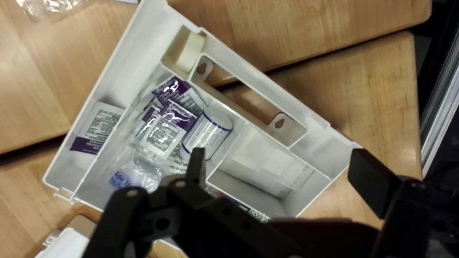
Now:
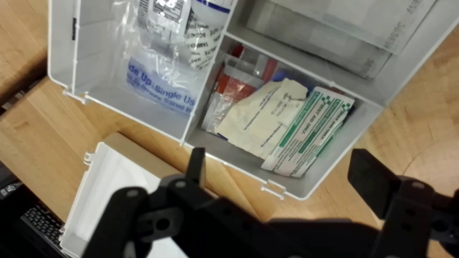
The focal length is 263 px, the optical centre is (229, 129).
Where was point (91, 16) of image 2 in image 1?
[103, 149]
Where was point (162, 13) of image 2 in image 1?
[153, 144]
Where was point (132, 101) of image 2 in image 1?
hidden
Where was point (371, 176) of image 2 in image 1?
on the gripper
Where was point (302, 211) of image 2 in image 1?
out of view
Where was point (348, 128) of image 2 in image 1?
hidden
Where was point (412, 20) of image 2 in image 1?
[304, 177]
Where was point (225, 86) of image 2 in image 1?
hidden
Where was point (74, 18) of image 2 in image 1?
[79, 140]
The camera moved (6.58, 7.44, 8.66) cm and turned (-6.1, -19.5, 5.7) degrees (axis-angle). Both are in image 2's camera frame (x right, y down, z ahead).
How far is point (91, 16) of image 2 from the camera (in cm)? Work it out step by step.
Same point in image 1: (103, 149)
Lens distortion: small
With the camera's turn undone = (103, 149) rotated by (6.1, 19.5, -5.7) degrees = (202, 127)
Disparity in x = 202 - 91 = 111 px
Pixels from centre = 202 - 229 = -27 px
Depth = (focal length * move right - pixels from centre * move ahead) / disparity = (263 * 6.58 - (-27) * 8.66) / 111 = (1730.54 - (-233.82)) / 111 = 1964.36 / 111 = 17.7 cm
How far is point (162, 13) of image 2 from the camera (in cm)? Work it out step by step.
Same point in image 1: (153, 144)
Lens distortion: small
With the camera's turn undone = (153, 144) rotated by (6.1, 19.5, -5.7) degrees = (245, 119)
Disparity in y = 119 - 13 = 106 px
Pixels from centre = 119 - 129 = -10 px
Depth = (focal length * move down - pixels from centre * move ahead) / disparity = (263 * 7.44 - (-10) * 8.66) / 106 = (1956.72 - (-86.6)) / 106 = 2043.32 / 106 = 19.3 cm
